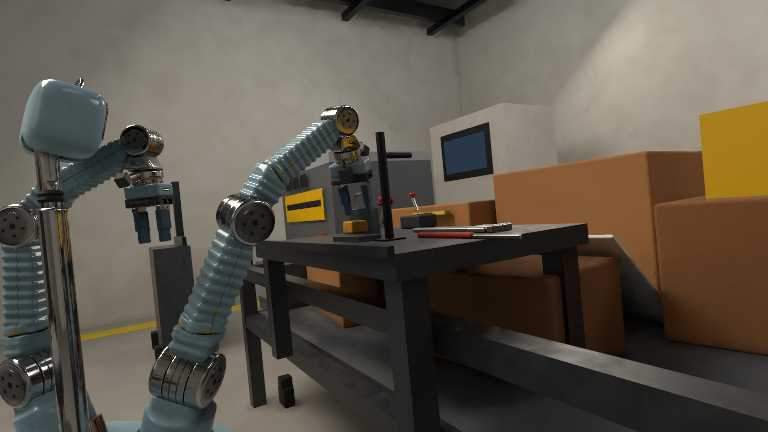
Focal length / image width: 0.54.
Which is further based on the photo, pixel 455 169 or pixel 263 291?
pixel 455 169

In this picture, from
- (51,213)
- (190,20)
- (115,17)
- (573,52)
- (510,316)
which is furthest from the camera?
(573,52)

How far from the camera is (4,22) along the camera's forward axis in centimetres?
430.9

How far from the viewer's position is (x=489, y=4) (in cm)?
674.1

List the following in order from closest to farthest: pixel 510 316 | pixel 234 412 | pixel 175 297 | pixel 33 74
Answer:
pixel 510 316 → pixel 234 412 → pixel 175 297 → pixel 33 74

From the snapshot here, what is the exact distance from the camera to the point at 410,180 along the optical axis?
10.867ft

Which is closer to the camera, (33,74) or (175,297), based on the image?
(175,297)

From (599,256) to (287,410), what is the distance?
1697 millimetres

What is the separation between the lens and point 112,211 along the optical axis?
15.531ft

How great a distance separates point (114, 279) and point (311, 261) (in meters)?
4.648

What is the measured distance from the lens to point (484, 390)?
3.501 feet

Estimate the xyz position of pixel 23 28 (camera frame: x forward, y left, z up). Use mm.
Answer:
(4386, 3757, 1954)

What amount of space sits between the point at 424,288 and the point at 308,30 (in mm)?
6064

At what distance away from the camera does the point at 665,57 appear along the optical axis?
4676 millimetres

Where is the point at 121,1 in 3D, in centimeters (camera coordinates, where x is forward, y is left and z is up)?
(485.4, 302.8, 247.4)

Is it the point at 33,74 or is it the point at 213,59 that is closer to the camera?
the point at 33,74

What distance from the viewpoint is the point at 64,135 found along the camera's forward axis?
0.781 metres

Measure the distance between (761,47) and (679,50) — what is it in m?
0.712

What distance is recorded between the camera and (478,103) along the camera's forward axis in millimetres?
7132

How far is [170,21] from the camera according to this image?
5.114 m

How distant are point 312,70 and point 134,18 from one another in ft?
7.265

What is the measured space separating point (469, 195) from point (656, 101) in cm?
238.3

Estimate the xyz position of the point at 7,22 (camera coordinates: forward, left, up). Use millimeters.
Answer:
(4321, 3866, 1987)
